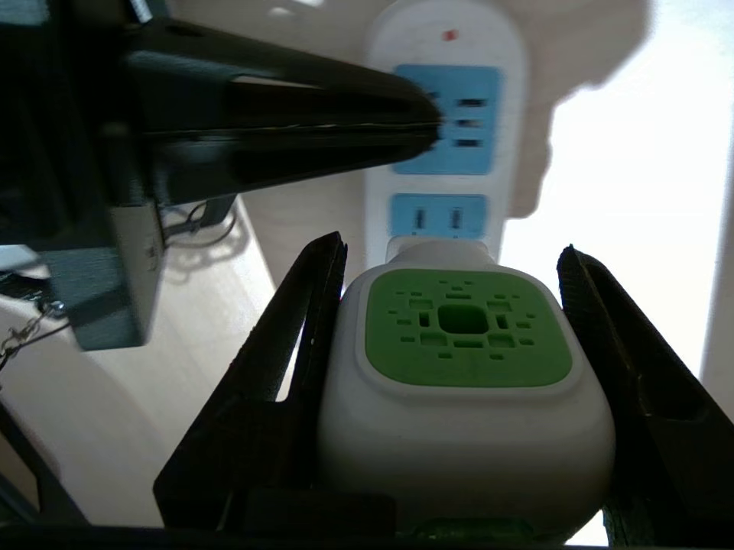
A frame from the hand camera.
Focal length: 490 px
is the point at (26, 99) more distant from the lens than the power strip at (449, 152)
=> no
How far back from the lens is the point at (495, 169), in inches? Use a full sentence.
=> The camera sees the point at (495, 169) at a depth of 7.6 inches.
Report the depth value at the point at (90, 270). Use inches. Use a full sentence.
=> Along the camera's viewing axis, the point at (90, 270) is 5.0 inches out.
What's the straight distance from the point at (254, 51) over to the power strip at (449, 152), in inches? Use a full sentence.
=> The distance of the point at (254, 51) from the power strip at (449, 152) is about 3.3 inches.
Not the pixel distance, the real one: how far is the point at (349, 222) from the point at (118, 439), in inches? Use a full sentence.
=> In the real scene, the point at (349, 222) and the point at (118, 439) are separated by 59.1 inches, point to point.
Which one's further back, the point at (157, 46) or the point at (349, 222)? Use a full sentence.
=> Seen from the camera, of the point at (157, 46) and the point at (349, 222) the further one is the point at (349, 222).
